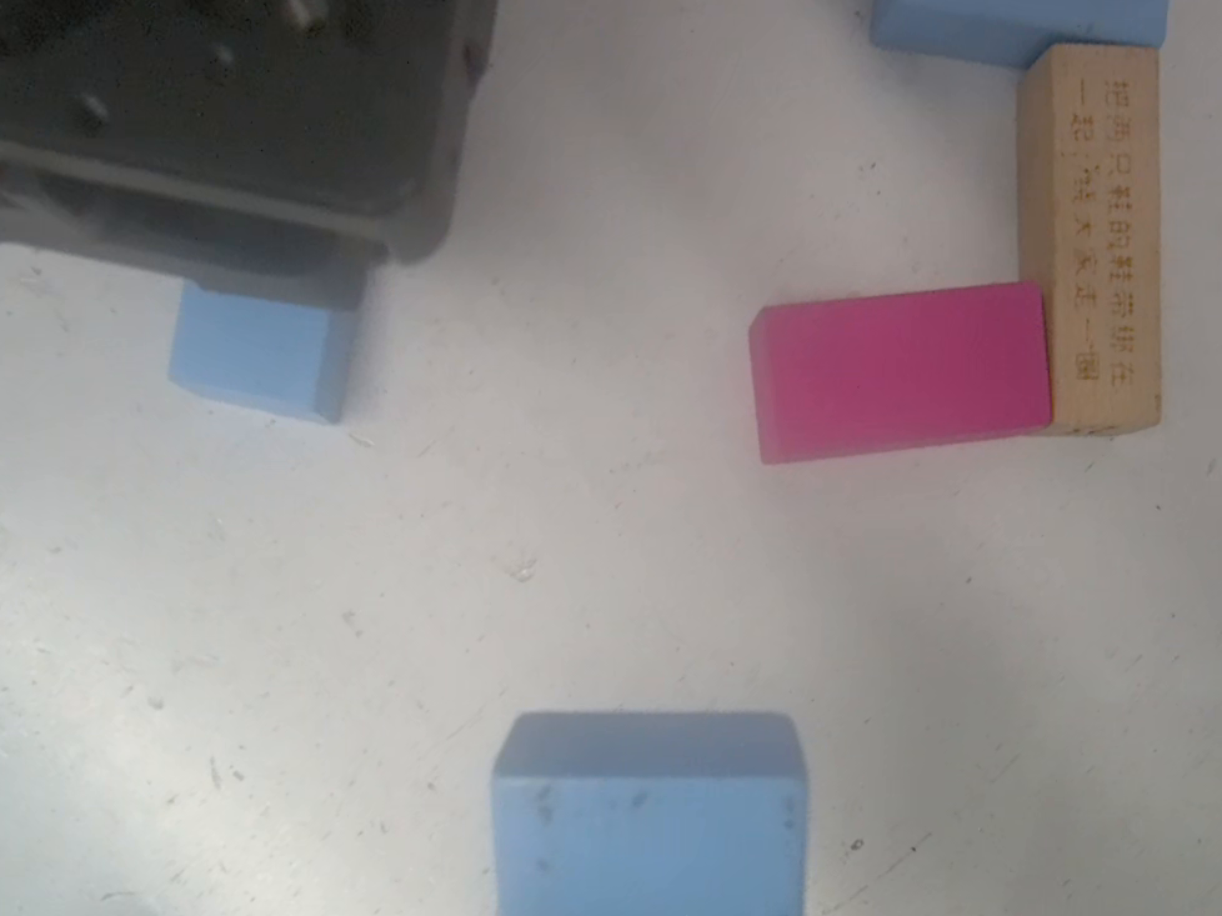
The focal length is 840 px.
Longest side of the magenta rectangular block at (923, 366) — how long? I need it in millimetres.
Estimated 59 millimetres.
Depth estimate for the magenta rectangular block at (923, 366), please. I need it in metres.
It's roughly 0.166 metres from the lens.
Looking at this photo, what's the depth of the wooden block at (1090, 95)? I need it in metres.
I'd say 0.170 metres.
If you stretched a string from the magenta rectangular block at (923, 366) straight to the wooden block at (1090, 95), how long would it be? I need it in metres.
My estimate is 0.064 metres.
